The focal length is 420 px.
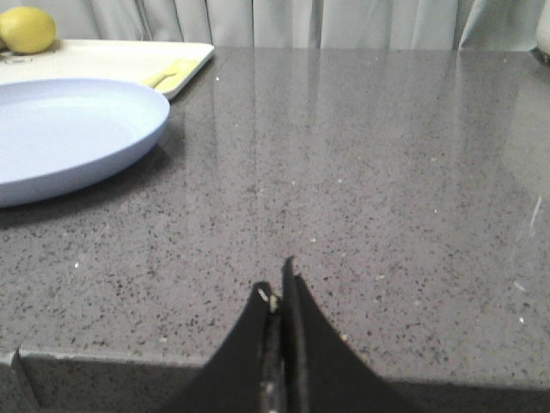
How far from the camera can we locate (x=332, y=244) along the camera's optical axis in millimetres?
247

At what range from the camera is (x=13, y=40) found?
2.022 ft

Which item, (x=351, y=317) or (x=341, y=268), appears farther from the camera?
(x=341, y=268)

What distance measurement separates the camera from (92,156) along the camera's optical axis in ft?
1.135

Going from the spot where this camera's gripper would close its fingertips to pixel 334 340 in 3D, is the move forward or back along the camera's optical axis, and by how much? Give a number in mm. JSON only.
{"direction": "back", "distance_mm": 34}

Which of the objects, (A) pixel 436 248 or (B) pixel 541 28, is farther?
(B) pixel 541 28

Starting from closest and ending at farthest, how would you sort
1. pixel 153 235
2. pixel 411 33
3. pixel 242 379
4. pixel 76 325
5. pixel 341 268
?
pixel 242 379, pixel 76 325, pixel 341 268, pixel 153 235, pixel 411 33

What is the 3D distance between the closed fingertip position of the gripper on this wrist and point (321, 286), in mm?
105

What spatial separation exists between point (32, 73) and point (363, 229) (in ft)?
1.662

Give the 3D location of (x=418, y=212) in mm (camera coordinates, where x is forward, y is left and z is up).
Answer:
(277, -95, -11)

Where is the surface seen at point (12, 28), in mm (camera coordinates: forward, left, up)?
(609, 371, 240)

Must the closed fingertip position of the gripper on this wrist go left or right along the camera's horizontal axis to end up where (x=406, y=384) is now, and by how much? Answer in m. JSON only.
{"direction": "right", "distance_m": 0.051}

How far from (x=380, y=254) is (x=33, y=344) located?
17.7 cm

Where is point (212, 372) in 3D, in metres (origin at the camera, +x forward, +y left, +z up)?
(0.072, 0.010, -0.030)

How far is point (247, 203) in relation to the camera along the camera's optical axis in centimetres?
28.8

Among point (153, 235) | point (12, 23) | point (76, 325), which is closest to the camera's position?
point (76, 325)

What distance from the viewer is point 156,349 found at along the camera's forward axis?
0.603 ft

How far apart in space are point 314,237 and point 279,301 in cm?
15.5

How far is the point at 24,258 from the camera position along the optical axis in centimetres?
23.7

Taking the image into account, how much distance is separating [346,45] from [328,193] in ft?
1.611

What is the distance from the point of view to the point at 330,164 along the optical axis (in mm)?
338

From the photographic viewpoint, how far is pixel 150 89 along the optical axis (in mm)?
398

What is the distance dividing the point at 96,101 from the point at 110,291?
0.882 ft

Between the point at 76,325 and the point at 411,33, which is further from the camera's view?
the point at 411,33

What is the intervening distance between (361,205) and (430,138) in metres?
0.142

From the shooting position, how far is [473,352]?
0.601 ft

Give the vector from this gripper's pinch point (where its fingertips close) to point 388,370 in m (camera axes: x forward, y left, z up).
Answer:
(0.059, -0.045, -0.039)
